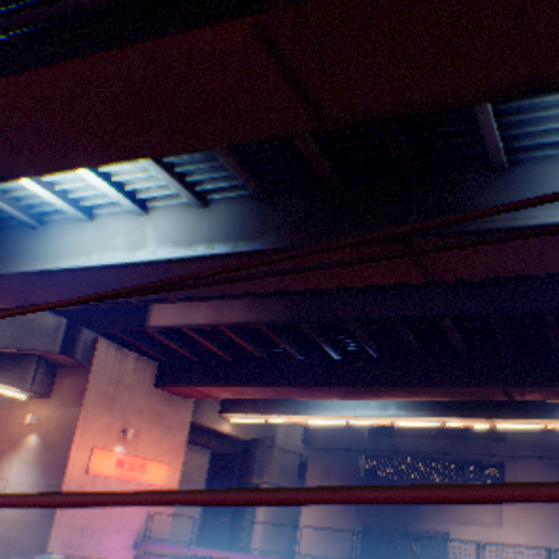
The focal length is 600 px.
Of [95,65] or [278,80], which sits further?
[95,65]

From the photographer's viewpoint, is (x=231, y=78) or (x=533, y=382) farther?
(x=533, y=382)

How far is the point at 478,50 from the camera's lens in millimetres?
7574

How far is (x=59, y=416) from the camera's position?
26.0 metres

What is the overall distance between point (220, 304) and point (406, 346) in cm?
738

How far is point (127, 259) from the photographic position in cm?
1581

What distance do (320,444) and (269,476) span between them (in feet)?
16.0

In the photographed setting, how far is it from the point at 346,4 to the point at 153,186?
8.57m

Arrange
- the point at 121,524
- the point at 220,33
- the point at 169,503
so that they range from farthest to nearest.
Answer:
the point at 121,524 → the point at 220,33 → the point at 169,503

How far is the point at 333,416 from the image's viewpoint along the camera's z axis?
97.6 ft

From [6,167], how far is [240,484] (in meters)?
27.7

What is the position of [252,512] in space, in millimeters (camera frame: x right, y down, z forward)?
(-1583, 14114, 35810)

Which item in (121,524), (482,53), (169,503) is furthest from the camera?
(121,524)

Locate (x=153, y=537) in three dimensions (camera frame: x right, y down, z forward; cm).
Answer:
(-559, 1181, 2772)

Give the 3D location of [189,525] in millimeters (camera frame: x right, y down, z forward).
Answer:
(-4940, 13999, 34102)

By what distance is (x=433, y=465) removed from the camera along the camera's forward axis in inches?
1673

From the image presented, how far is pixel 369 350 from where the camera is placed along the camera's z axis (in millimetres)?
23248

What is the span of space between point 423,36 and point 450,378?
16.3m

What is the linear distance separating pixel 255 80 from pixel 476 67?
3005mm

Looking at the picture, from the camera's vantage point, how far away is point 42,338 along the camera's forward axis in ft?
81.6

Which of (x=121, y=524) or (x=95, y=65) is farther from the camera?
(x=121, y=524)

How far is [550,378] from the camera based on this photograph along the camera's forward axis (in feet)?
65.0

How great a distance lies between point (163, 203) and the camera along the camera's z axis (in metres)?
16.0
